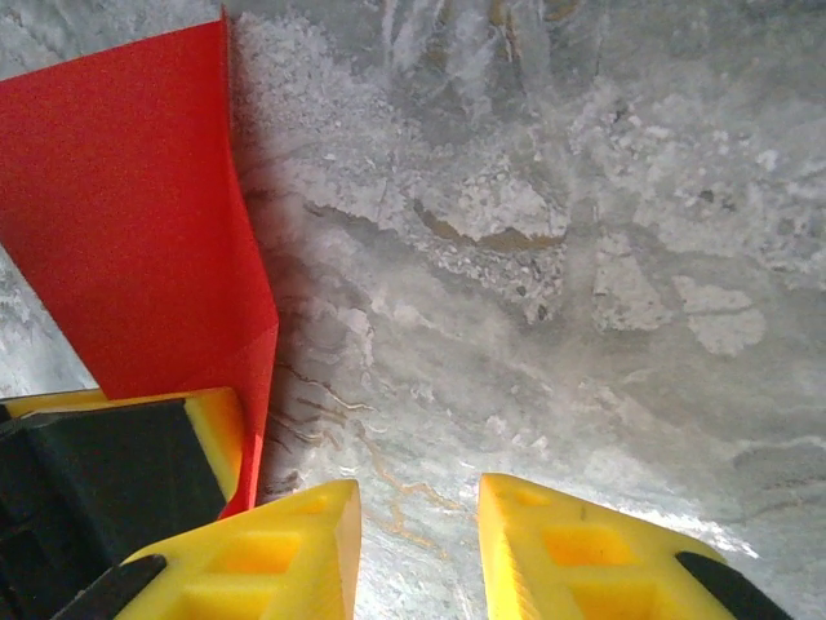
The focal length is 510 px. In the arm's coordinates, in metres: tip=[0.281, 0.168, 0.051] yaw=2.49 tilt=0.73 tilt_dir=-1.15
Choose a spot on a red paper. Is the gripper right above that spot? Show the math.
Red paper: at (124, 222)
Spot straight below the gripper: (511, 442)
Gap right in the picture ≈ -0.126 m
Gap up in the picture ≈ 0.058 m
Picture right, in the arm's axes = (cos(yaw), sin(yaw)) = (cos(2.49), sin(2.49)) = (-0.795, 0.606)
Picture up, in the arm's axes = (-sin(yaw), cos(yaw)) = (-0.606, -0.795)
Move = gap right · picture right + gap up · picture up = -0.126 · (-0.795, 0.606) + 0.058 · (-0.606, -0.795) = (0.065, -0.122) m
Target = tip + move = (0.281, 0.168) + (0.065, -0.122) = (0.346, 0.046) m
Length of the move = √(0.065² + (-0.122)²) = 0.138 m
Lined up (within 0.02 m)? 0.138 ≥ 0.02, so no
